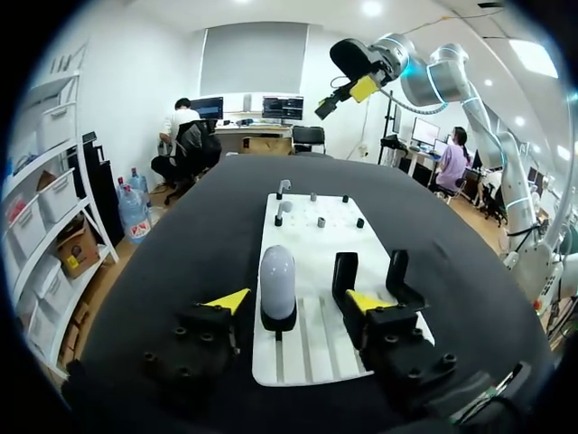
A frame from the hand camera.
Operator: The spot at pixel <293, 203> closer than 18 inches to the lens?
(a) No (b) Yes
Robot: b
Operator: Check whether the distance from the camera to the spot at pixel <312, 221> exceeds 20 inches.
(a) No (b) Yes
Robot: a
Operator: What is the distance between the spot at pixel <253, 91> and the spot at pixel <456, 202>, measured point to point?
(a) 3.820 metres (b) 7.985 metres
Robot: a
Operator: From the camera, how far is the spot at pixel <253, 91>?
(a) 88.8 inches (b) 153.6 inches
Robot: a
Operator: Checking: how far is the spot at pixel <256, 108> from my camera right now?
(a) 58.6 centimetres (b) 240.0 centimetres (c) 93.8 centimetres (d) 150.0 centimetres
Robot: b
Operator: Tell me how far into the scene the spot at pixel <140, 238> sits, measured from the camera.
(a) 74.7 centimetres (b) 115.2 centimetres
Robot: b
